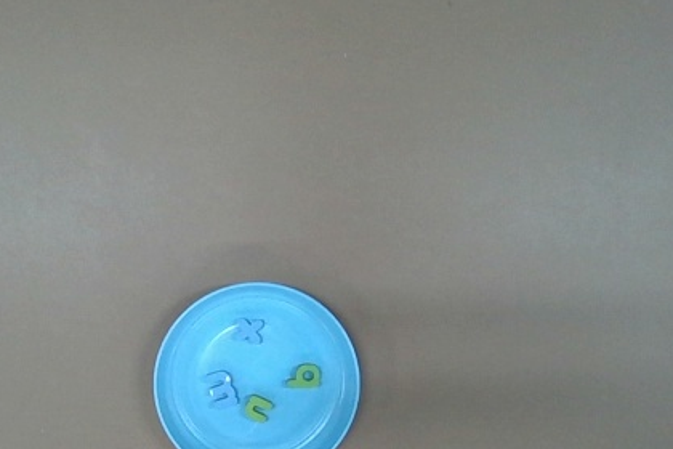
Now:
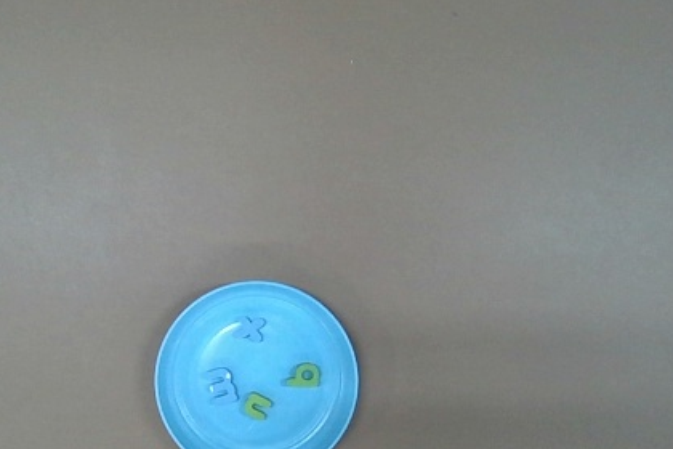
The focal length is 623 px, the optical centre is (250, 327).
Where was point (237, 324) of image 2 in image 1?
[236, 326]
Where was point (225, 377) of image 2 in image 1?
[224, 380]
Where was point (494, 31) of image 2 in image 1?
[489, 21]
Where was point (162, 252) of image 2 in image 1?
[157, 254]
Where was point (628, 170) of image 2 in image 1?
[626, 161]
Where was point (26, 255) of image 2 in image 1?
[17, 261]
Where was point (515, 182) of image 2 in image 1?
[513, 174]
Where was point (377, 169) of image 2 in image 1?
[373, 164]
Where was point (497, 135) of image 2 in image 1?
[494, 127]
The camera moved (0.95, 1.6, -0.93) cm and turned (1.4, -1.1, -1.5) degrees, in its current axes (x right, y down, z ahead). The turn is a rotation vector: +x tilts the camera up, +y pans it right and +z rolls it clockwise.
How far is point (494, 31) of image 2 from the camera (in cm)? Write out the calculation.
Match in image 1: (489, 21)
Lens distortion: small
With the camera's turn undone = (489, 21) rotated by (-1.4, 1.1, 1.5) degrees = (508, 44)
Shift in x = 508 − 494 = 14 px
Pixels from centre = 508 − 250 = 258 px
Depth = (focal length × move right − pixels from centre × move ahead) ÷ shift = (623 × 0.95 − 258 × (-0.93)) ÷ 14 = (591.85 − (-239.94)) ÷ 14 = 831.79 ÷ 14 = 59.4 cm
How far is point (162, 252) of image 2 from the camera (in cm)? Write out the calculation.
Match in image 1: (157, 254)
Lens distortion: small
With the camera's turn undone = (157, 254) rotated by (-1.4, 1.1, 1.5) degrees = (171, 267)
Shift in y = 267 − 252 = 15 px
Pixels from centre = 267 − 327 = -60 px
Depth = (focal length × move down − pixels from centre × move ahead) ÷ shift = (623 × 1.6 − (-60) × (-0.93)) ÷ 15 = (996.8 − 55.8) ÷ 15 = 941 ÷ 15 = 62.7 cm
